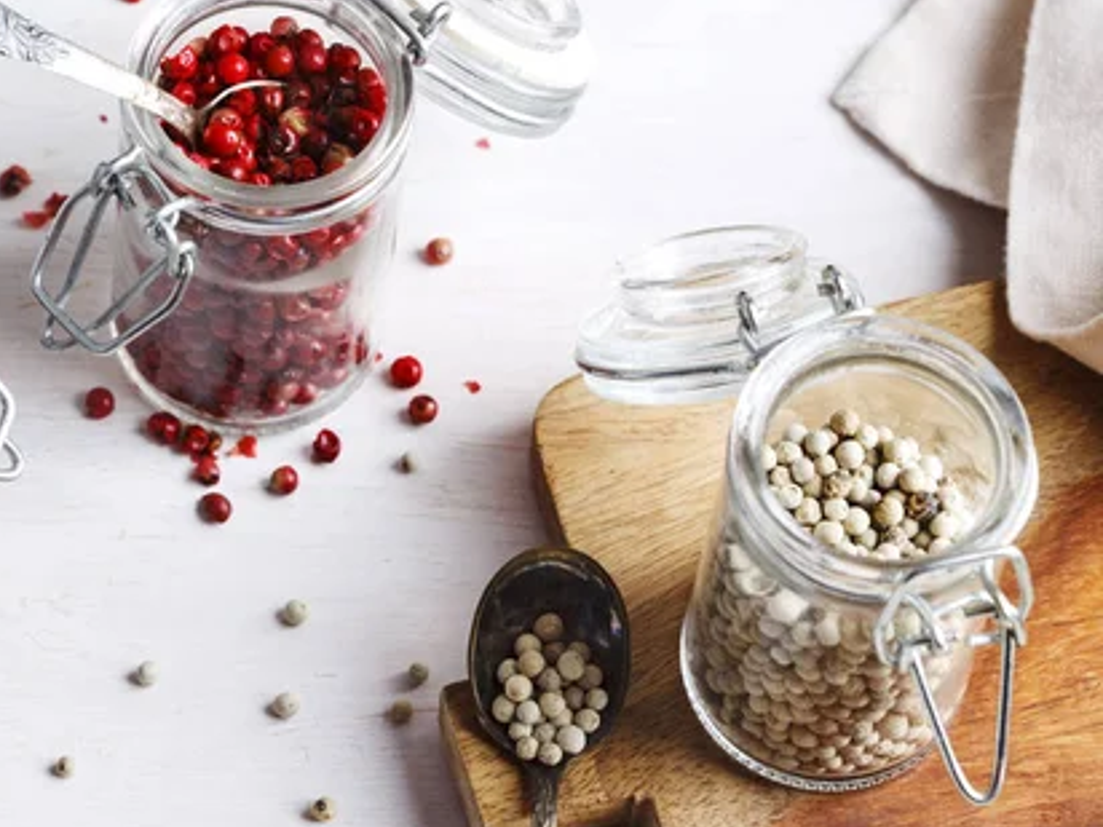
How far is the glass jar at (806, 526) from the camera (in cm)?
64.4
